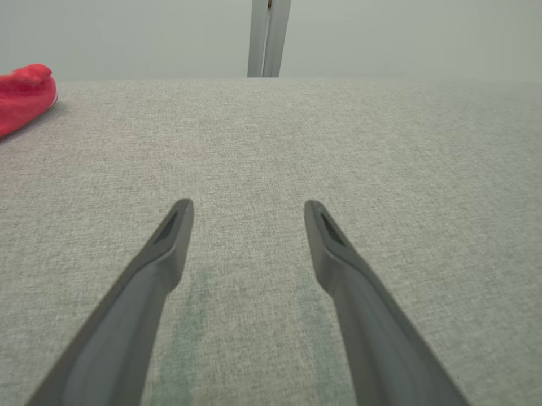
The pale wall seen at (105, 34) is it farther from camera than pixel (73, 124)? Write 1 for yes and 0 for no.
1
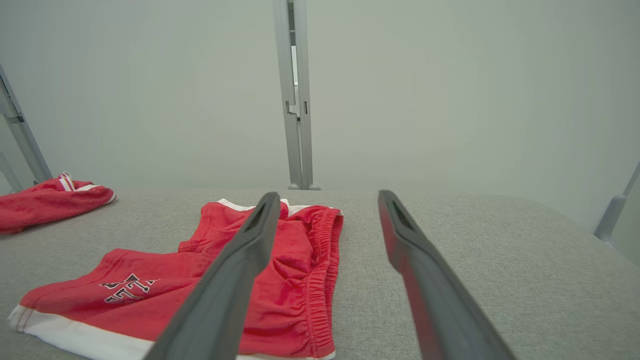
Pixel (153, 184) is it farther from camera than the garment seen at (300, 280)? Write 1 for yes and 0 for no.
1
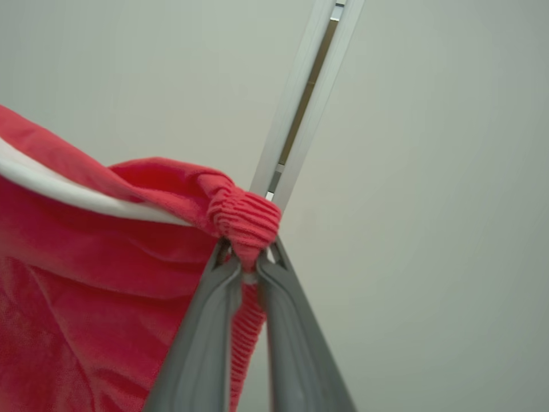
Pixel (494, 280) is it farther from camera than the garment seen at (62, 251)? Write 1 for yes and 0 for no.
1
